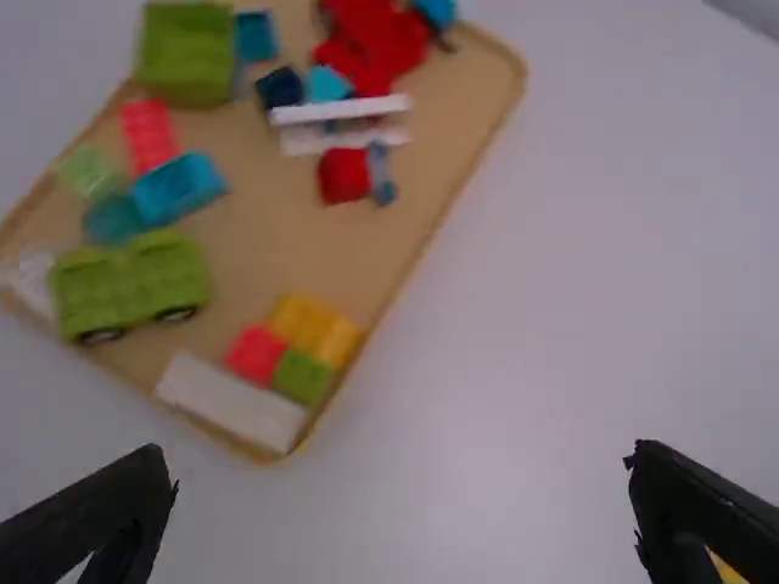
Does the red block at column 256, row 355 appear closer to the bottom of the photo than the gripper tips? No.
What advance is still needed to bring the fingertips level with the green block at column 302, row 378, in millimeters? The green block at column 302, row 378 is 188 millimeters ahead.
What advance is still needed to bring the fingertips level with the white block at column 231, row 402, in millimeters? The white block at column 231, row 402 is 183 millimeters ahead.
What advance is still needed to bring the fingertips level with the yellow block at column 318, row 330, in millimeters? The yellow block at column 318, row 330 is 212 millimeters ahead.
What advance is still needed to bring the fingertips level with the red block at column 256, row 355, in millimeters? The red block at column 256, row 355 is 195 millimeters ahead.
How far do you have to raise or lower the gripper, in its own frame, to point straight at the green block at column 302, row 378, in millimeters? It's 114 millimeters down.
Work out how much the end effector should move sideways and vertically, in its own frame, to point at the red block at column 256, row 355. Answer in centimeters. The gripper should go 9.5 centimeters left and 10.1 centimeters down.
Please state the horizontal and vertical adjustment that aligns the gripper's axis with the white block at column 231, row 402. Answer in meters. Move 0.113 meters left and 0.130 meters down.
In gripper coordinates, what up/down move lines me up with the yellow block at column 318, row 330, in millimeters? Go 91 millimeters down.
